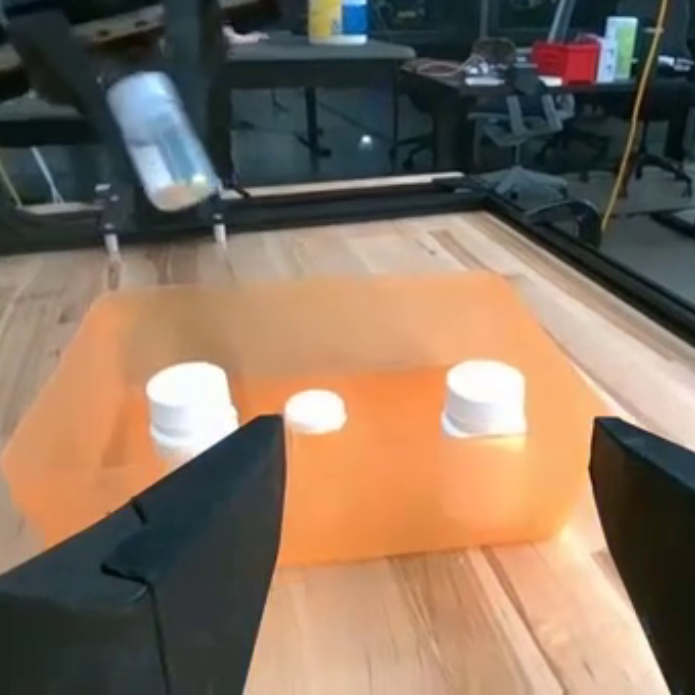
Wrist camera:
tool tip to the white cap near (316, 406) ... 19.0 cm
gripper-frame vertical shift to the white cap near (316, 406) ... down: 8.0 cm
